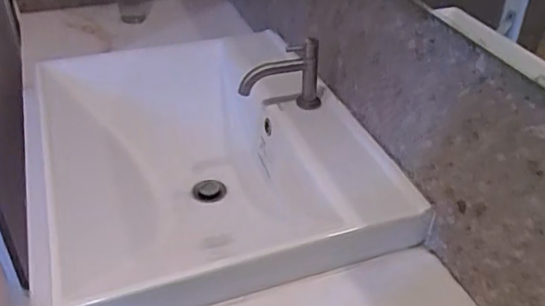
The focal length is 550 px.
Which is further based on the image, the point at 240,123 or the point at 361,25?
the point at 240,123

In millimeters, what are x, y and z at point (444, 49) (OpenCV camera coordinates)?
(204, -122, 649)

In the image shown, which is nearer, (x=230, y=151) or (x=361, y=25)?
(x=361, y=25)

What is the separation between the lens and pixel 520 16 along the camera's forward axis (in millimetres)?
1431

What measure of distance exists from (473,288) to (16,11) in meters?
1.213

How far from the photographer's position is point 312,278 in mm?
722

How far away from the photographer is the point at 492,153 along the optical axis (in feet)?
1.956

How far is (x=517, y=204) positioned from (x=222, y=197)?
544mm

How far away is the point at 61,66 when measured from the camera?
3.557 feet

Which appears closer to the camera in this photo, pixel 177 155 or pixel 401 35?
pixel 401 35

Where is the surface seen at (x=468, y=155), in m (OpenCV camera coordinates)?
(0.230, 0.003, 0.644)

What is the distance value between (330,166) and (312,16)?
0.264m

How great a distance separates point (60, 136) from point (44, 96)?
8.4 centimetres

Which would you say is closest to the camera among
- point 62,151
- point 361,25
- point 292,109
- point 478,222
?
point 478,222

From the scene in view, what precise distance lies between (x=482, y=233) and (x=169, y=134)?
1.857ft

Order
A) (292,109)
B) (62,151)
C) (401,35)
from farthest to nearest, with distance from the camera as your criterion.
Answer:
(62,151) > (292,109) > (401,35)

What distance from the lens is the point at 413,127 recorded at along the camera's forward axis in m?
0.752

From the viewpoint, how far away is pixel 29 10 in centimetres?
141.7

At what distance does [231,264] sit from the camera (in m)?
0.665

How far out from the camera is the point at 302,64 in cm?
91.4

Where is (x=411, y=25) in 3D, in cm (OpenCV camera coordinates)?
(18.1, -16.6, 71.5)

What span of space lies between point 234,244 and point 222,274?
46 millimetres

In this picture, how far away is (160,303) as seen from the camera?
2.165ft
